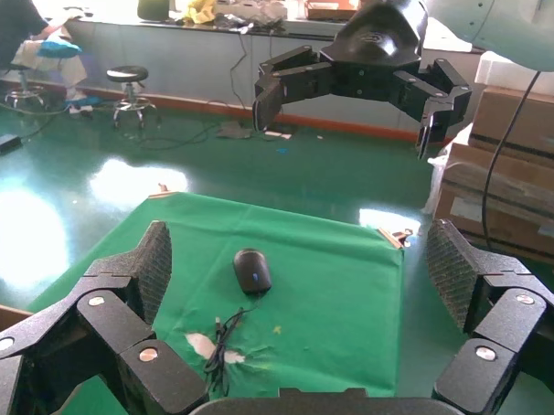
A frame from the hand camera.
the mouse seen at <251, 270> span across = 6 cm
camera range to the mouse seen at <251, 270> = 69 cm
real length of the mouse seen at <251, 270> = 9 cm
